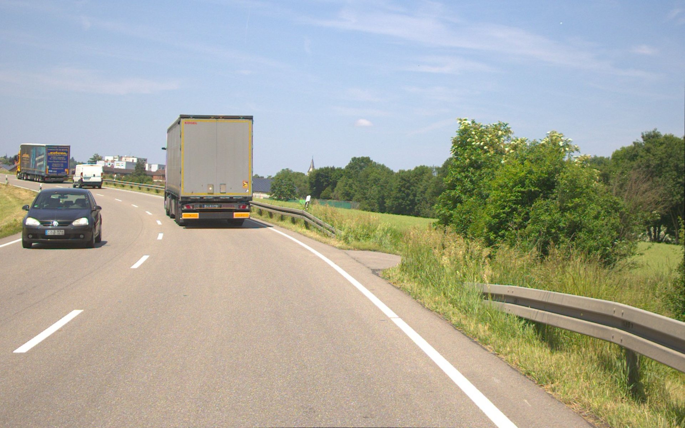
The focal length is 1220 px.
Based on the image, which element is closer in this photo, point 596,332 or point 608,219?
point 596,332

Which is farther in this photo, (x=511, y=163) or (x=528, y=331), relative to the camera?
(x=511, y=163)

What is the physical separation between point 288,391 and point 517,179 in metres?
22.4

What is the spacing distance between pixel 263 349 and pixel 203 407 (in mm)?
3133

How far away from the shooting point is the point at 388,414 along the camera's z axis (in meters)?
8.30

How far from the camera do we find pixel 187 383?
961cm

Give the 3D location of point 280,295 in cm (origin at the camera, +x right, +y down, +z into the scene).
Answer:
(-84, 121, 1731)

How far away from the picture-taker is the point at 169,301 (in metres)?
16.5

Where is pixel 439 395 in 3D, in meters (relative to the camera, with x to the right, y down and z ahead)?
(0.74, 1.37, 9.12)

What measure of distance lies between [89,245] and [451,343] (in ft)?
65.5

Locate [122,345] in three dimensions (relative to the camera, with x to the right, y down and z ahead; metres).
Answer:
(-2.13, 1.32, 11.98)

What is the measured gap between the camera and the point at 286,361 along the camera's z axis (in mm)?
10847

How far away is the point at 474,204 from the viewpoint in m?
34.3

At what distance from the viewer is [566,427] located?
25.9 ft

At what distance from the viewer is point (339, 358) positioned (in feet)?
36.4

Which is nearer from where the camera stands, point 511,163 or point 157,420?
point 157,420

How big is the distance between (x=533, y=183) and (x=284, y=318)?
1755 cm

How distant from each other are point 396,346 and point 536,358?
1963mm

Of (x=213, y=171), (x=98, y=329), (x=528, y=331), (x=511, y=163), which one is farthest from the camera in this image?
(x=213, y=171)

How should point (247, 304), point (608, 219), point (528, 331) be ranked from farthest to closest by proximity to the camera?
point (608, 219)
point (247, 304)
point (528, 331)

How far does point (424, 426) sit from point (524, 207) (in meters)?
23.4

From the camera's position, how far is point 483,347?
11793 millimetres

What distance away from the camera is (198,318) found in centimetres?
1437
